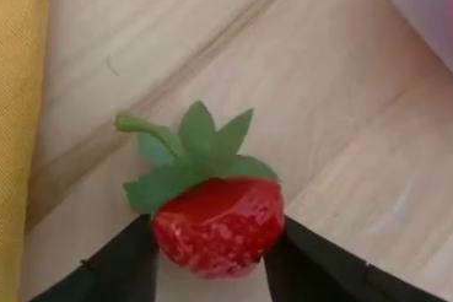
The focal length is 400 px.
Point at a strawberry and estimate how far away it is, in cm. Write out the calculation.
Location: (209, 194)
Opposite edges: (129, 202), (278, 180)
Apparent size = √((278 - 129)² + (202 - 180)²) = 151 px
True size ≈ 3.8 cm
Distance from the camera = focal length × true size / apparent size = 400 × 3.8 / 151 = 10.1 cm
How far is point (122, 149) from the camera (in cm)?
10.6
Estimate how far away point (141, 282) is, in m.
0.08
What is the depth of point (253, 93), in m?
0.11
